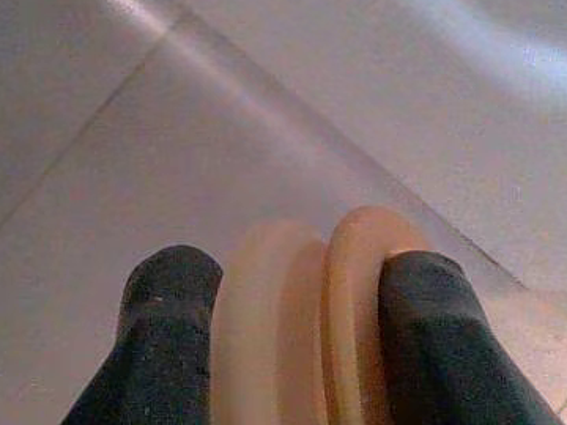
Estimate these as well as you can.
the spot at (437, 367) distance from lens: 6.5 centimeters
camera proximity the spot at (377, 271) vs the spot at (170, 81): the spot at (377, 271)
the spot at (422, 263) or the spot at (211, 383) farther away: the spot at (422, 263)
the spot at (41, 307) compared to the spot at (166, 384), nearer: the spot at (166, 384)
